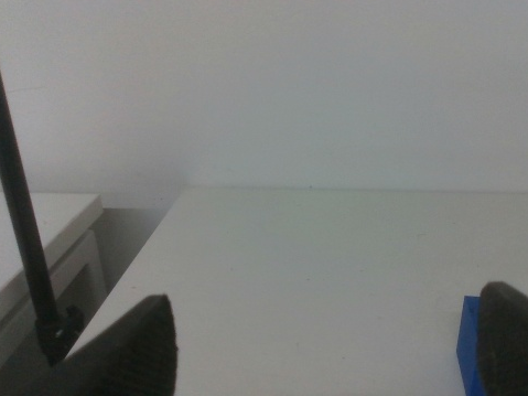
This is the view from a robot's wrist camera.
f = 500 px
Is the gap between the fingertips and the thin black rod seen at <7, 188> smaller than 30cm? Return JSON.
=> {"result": false}
